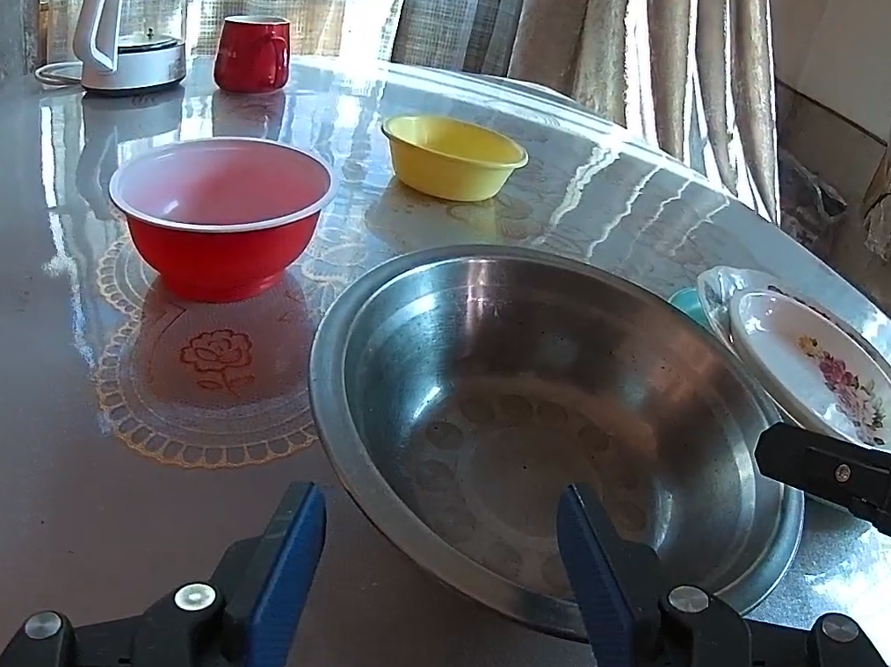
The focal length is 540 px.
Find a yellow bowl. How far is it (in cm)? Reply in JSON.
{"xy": [445, 158], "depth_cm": 35.9}
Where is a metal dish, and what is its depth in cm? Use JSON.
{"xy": [474, 380], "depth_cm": 23.1}
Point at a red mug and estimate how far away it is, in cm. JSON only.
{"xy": [255, 43], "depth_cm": 49.3}
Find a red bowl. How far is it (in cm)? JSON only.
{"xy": [220, 238], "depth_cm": 20.3}
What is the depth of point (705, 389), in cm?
20.8
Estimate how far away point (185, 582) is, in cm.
14.1
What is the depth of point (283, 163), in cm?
28.0
